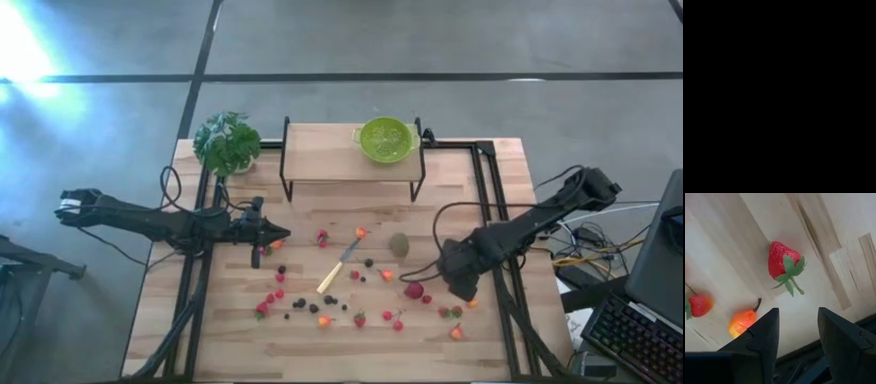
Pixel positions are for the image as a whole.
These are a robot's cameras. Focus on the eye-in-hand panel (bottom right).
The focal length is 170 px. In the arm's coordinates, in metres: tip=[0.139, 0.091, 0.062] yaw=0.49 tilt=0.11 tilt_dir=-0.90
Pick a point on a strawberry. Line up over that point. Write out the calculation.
Strawberry: at (784, 261)
Where the gripper would land: (794, 272)
Gap right in the picture ~ -0.011 m
Gap up in the picture ~ 0.023 m
Picture right, in the arm's axes = (cos(yaw), sin(yaw)) = (cos(0.49), sin(0.49)) = (0.882, 0.471)
Picture up, in the arm's axes = (-sin(yaw), cos(yaw)) = (-0.471, 0.882)
Move = gap right * picture right + gap up * picture up = -0.011 * (0.882, 0.471) + 0.023 * (-0.471, 0.882) = (-0.021, 0.015) m
New position = tip + move = (0.139, 0.091) + (-0.021, 0.015) = (0.118, 0.106) m
Distance to move = sqrt((-0.021)**2 + 0.015**2) = 0.026 m
Lined up before moving (within 0.02 m)? 0.026 >= 0.02, so no
